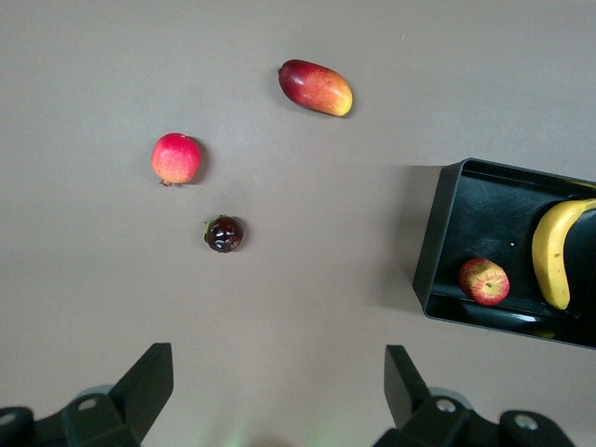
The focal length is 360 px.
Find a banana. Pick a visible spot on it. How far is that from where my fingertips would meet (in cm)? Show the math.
Where the fingertips would meet: pixel (278, 363), depth ≈ 16.4 cm
Banana: pixel (555, 223), depth ≈ 57.4 cm
Ahead = object depth − fingertip depth = 57.4 − 16.4 = 41.0 cm
Right of the fingertips ≈ 41.9 cm
Down from the fingertips ≈ -6.8 cm
Straight-line distance = √(ahead² + right² + down²) = √(41.0² + 41.9² + (-6.8)²) = 59.0 cm
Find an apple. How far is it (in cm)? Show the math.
Pixel: (482, 279)
Opposite edges: (472, 299), (495, 263)
Apparent size = √((495 − 472)² + (299 − 263)²) = 43 px
Physical size ≈ 6.8 cm
Depth = focal length × physical size ÷ apparent size = 360 × 6.8 ÷ 43 = 56.9 cm
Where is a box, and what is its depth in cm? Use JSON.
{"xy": [489, 205], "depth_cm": 61.1}
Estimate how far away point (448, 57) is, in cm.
57.6
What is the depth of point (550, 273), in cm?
58.3
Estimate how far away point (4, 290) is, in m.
0.664
